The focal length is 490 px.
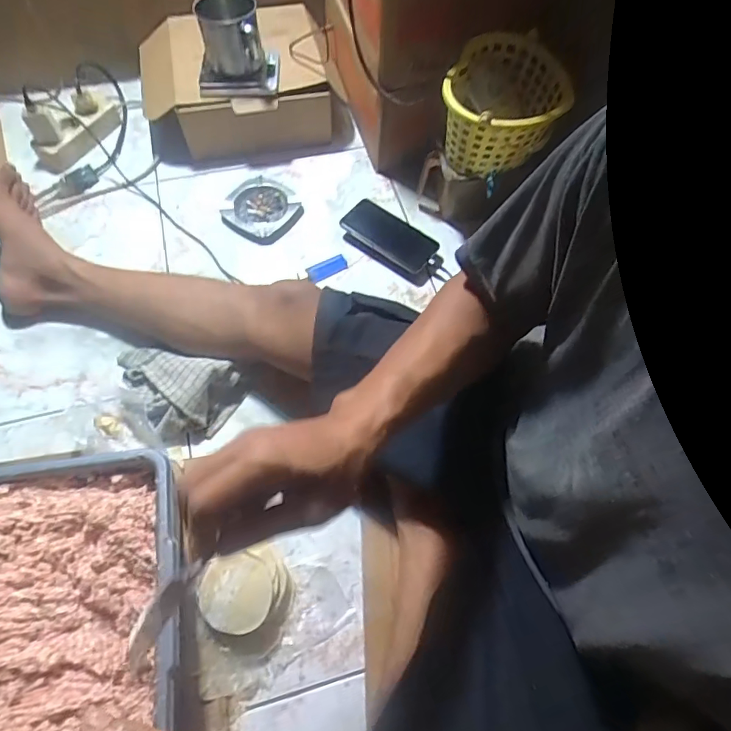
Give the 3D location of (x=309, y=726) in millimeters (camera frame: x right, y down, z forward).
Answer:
(-59, 384, 520)

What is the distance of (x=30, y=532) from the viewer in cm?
48.3

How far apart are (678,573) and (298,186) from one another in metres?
0.769

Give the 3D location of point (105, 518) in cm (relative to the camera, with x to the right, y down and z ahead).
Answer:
(-25.9, 15.2, 48.6)

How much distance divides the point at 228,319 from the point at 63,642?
38.5 cm

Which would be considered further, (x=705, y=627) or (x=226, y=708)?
(x=226, y=708)

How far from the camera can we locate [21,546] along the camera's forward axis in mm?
476

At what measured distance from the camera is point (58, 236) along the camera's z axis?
78.3 centimetres

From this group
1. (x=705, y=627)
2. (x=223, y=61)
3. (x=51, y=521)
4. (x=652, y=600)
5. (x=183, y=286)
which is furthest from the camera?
(x=223, y=61)

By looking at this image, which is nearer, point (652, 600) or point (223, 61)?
point (652, 600)

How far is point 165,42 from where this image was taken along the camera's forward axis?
86.9cm

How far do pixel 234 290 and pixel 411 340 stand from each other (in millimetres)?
319

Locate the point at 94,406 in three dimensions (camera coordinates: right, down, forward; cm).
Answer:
(-36.3, 5.5, 65.5)

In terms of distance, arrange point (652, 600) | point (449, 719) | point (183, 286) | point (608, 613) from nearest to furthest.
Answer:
point (652, 600)
point (608, 613)
point (449, 719)
point (183, 286)

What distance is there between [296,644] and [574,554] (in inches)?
13.21

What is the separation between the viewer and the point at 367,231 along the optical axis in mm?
782

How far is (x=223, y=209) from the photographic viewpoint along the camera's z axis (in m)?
0.801

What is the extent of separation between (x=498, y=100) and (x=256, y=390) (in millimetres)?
557

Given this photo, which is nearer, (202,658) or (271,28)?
(202,658)

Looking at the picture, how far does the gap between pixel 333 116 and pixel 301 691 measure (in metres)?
0.888

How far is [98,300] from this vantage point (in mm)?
690

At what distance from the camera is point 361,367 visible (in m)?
0.574

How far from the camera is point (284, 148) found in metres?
0.896
